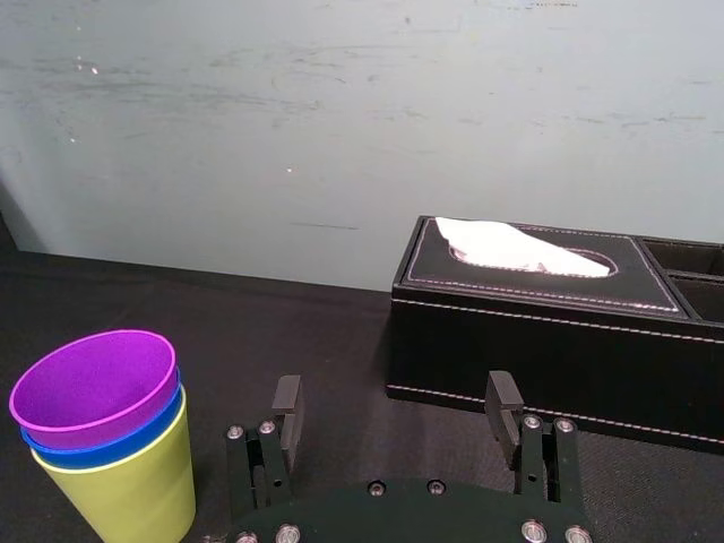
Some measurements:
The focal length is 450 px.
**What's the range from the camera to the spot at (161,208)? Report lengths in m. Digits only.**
0.789

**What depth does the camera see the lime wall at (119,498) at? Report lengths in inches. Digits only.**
7.5

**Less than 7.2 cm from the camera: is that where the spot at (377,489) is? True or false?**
false

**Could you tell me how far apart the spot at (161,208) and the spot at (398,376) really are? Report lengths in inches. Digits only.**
25.3

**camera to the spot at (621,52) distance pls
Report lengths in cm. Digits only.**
52.1

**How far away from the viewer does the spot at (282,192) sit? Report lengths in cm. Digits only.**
71.7

